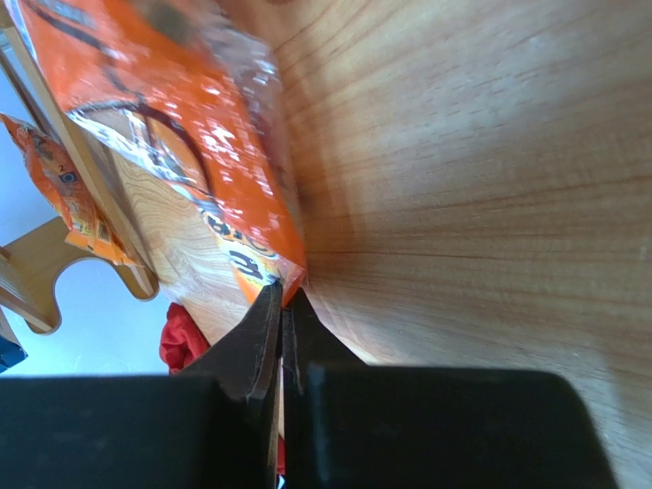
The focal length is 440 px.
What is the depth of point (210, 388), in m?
0.039
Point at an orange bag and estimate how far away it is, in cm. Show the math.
Pixel: (50, 165)
Endpoints: (15, 119), (107, 259)
Size in the image = √((107 − 15)² + (259 − 119)²) = 168 px
Real size ≈ 16.1 cm
Depth = focal length × real size / size in the image = 440 × 16.1 / 168 = 42.2 cm
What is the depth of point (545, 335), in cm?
7.6
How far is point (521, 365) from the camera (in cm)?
8.6
